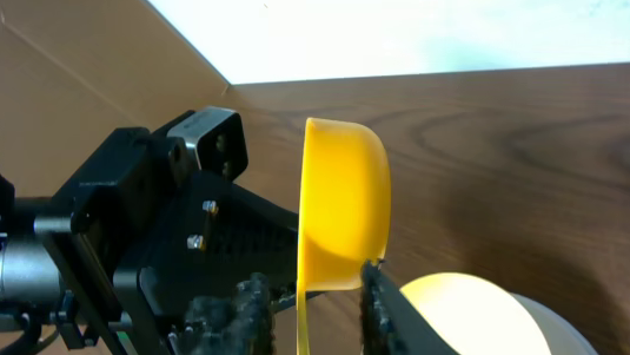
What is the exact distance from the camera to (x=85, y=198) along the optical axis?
0.121 metres

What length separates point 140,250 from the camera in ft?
0.437

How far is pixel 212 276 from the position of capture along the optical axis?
133 mm

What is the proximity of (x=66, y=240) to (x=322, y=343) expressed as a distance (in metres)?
0.324

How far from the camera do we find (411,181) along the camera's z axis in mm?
444

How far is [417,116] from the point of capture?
1.639 feet

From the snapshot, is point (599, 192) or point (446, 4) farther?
point (446, 4)

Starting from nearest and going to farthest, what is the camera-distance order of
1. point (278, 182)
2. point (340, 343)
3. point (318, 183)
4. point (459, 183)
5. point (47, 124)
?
1. point (318, 183)
2. point (340, 343)
3. point (459, 183)
4. point (278, 182)
5. point (47, 124)

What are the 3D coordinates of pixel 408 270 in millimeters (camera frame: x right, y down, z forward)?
(92, 92, 382)

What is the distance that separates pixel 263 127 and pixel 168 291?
2.025ft

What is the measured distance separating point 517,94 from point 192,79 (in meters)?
0.710

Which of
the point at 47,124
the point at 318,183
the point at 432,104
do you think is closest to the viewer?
the point at 318,183

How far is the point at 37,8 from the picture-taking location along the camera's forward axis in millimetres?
692

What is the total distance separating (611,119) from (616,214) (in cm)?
9.8

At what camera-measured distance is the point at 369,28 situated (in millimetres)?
520

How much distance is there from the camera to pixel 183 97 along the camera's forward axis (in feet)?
2.914

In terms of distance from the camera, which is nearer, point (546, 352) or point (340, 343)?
point (546, 352)

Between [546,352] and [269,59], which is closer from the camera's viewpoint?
[546,352]

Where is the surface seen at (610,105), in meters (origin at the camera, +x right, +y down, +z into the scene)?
(0.273, -0.067, 0.358)

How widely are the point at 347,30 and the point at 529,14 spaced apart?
237 millimetres

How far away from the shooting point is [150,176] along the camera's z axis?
14.7cm

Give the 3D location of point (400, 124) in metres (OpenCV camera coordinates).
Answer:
(0.114, -0.070, 0.510)

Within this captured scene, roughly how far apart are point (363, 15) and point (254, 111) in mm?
352
